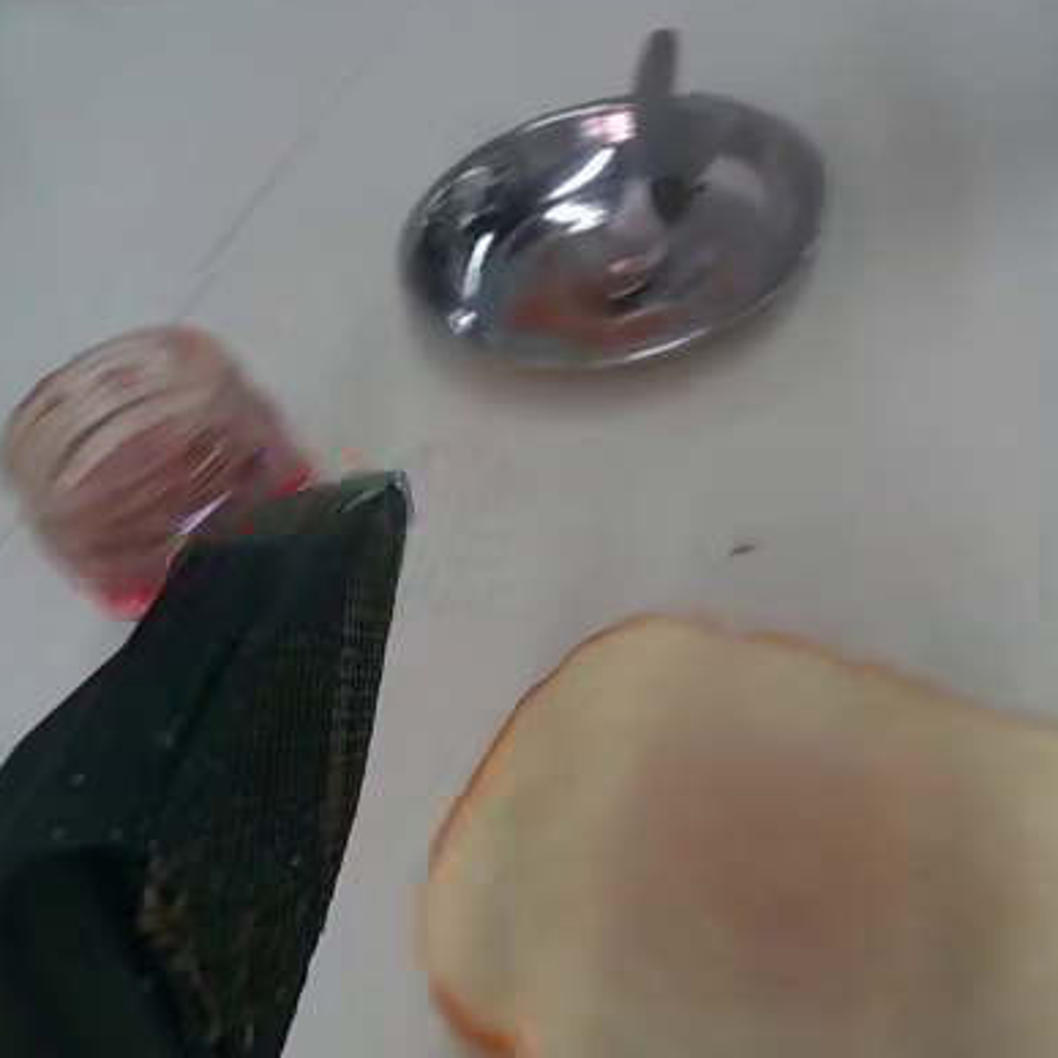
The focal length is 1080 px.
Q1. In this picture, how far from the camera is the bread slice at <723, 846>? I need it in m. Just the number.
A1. 0.23

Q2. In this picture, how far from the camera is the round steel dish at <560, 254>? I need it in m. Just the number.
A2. 0.38

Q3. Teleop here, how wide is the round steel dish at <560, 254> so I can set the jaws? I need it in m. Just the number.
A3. 0.14

